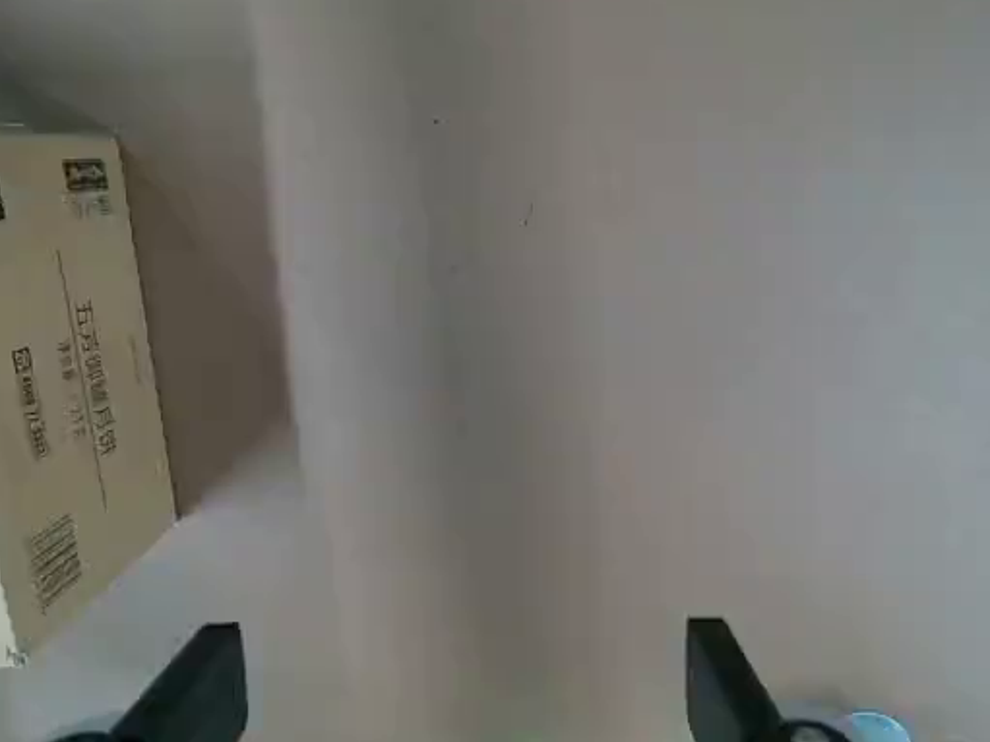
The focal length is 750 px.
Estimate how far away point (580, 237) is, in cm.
57.8
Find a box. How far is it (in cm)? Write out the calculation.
Location: (31, 479)
Edges: (32, 132), (32, 649)
Size in pixels = 649 − 132 = 517 px
Actual size ≈ 35.1 cm
Depth = focal length × actual size ÷ size in pixels = 750 × 35.1 ÷ 517 = 50.9 cm
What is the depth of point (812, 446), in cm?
60.5
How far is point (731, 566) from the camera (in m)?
0.642
